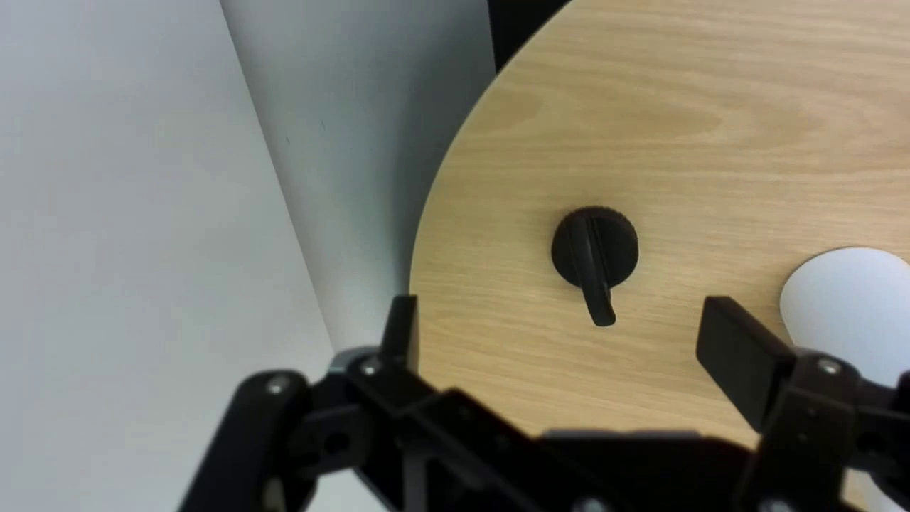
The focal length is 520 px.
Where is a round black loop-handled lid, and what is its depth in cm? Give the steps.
Pixel: (595, 239)
Opposite edges: (552, 248), (628, 276)
Size in the image = sqrt((628 - 552)^2 + (276 - 248)^2) = 81 px
Real size ≈ 6.5 cm
Distance = focal length * real size / size in the image = 520 * 6.5 / 81 = 41.7 cm
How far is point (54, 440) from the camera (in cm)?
30.9
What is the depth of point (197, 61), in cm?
36.8
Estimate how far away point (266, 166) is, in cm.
43.9
